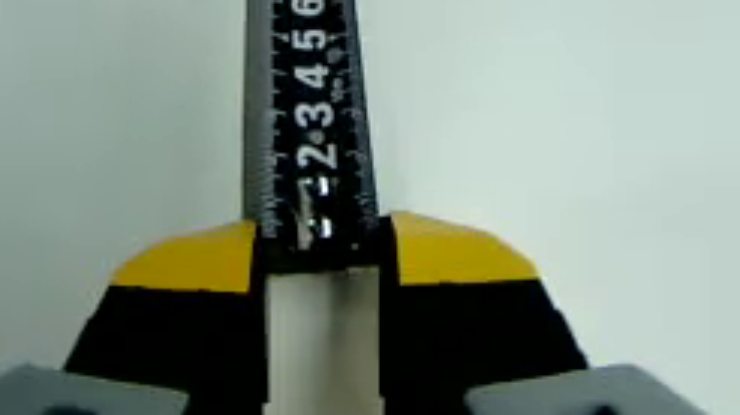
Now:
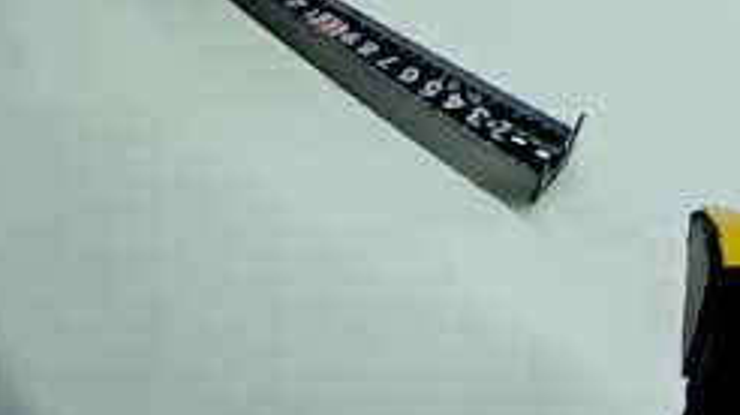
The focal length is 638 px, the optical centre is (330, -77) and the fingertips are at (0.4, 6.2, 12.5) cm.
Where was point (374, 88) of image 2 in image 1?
out of view
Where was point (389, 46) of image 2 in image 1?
out of view
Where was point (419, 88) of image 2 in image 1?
[296, 29]
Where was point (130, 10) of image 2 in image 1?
out of view
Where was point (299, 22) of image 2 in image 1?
out of view
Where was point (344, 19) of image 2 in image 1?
out of view
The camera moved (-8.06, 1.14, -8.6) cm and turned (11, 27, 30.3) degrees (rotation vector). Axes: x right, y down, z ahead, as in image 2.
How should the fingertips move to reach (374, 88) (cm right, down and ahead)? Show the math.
Same point in image 1: out of view, so can't triangulate
Estimated depth ≈ 22.1 cm
Right of the camera ≈ 1.6 cm
Down from the camera ≈ 5.9 cm
Offset = (right, down, depth) - fingertips = (1.6, 5.9, 22.1) - (0.4, 6.2, 12.5) = (1.2, -0.3, 9.6) cm
Between the fingers? no
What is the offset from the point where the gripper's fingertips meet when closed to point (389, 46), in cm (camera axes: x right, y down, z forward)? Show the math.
Same point in image 1: out of view, so can't triangulate
Estimated depth ≈ 22.9 cm
Right of the camera = (x - centre x) * depth / focal length = (389 - 330) * 22.9 / 638 = 2.1 cm
Down from the camera = (y - centre y) * depth / focal length = (46 - (-77)) * 22.9 / 638 = 4.4 cm
Offset = (right, down, depth) - fingertips = (2.1, 4.4, 22.9) - (0.4, 6.2, 12.5) = (1.7, -1.8, 10.4) cm
Between the fingers? no
